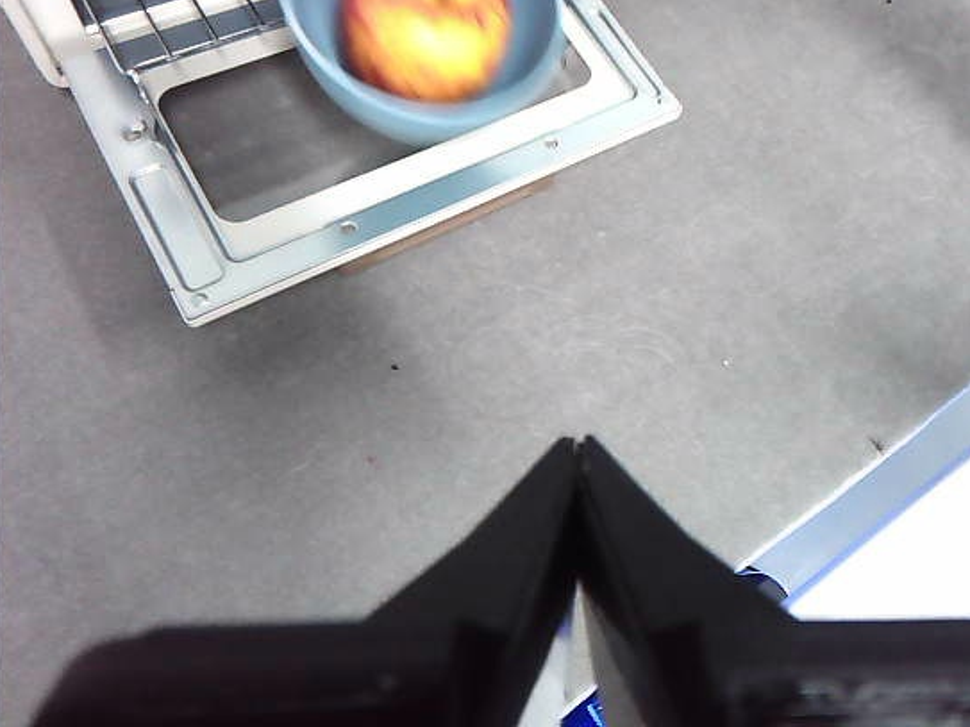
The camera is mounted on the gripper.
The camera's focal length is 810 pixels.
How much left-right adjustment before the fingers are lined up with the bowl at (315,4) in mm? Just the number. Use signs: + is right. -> -130
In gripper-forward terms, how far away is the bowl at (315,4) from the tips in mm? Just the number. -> 324
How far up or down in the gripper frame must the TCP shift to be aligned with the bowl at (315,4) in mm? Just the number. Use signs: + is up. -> 67
